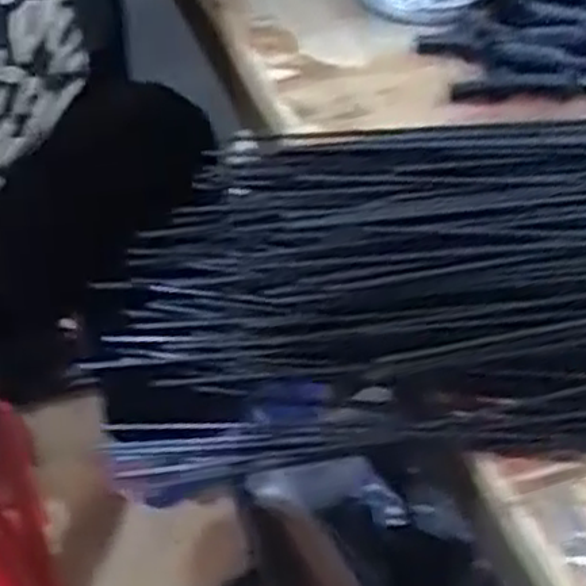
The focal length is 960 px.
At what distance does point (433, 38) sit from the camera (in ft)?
2.04

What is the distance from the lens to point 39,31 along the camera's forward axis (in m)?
0.50

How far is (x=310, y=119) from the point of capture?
0.57m

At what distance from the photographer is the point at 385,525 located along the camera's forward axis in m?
1.00

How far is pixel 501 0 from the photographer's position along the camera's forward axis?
24.91 inches

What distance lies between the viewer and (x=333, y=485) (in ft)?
3.26

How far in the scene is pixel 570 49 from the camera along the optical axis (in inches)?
23.65

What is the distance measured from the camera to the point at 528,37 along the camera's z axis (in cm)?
60.2

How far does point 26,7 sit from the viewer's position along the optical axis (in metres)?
0.49
